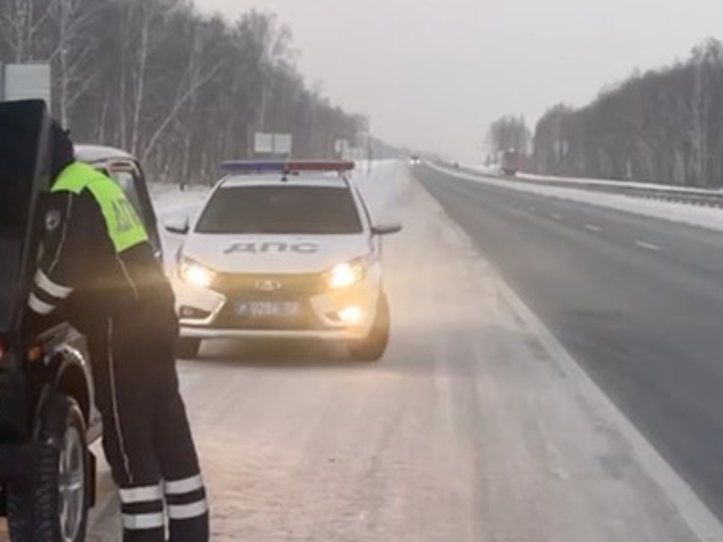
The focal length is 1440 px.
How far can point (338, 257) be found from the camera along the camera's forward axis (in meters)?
13.3

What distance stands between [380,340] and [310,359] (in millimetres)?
856

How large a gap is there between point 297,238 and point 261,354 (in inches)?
60.3

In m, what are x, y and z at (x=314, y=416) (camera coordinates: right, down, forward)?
(-0.35, 1.09, 10.75)

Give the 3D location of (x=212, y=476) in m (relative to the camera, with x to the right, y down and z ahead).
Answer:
(-0.89, 1.23, 8.54)

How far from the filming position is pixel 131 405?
636 centimetres

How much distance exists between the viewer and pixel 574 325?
1755 centimetres

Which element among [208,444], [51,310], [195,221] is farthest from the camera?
[195,221]

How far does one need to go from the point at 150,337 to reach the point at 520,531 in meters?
2.25

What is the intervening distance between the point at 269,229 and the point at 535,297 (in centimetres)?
818

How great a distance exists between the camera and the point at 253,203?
14274 mm

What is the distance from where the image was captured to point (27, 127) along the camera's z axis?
6088 mm

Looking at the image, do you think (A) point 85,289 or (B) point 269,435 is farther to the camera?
(B) point 269,435

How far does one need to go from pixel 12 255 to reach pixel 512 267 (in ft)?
72.7

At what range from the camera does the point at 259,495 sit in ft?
26.4

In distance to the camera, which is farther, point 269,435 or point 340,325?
point 340,325

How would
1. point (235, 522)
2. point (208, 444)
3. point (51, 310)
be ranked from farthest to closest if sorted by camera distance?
point (208, 444), point (235, 522), point (51, 310)

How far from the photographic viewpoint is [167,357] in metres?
6.45

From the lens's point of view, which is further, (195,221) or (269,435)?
(195,221)

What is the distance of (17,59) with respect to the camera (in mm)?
55450

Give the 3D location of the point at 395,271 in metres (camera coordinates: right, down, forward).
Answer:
(0.59, 0.00, 25.51)

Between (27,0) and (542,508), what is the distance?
50.0m

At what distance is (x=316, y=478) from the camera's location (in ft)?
27.9
